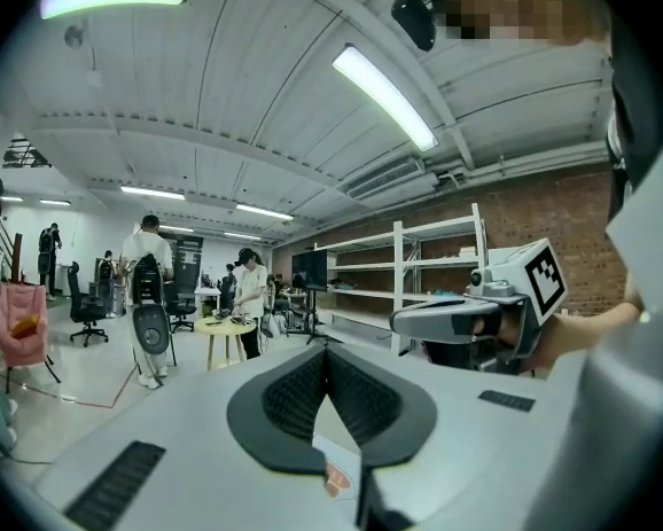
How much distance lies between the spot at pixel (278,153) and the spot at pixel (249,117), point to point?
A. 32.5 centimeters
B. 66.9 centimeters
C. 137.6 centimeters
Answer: B
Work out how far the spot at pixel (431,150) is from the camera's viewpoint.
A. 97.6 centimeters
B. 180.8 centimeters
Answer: B
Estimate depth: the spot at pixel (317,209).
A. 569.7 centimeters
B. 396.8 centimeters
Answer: B
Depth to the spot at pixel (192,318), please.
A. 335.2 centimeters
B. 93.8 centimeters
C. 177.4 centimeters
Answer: A
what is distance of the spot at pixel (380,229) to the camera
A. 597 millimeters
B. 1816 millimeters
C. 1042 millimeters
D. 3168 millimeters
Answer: D
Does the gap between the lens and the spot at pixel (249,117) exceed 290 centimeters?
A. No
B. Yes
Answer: A
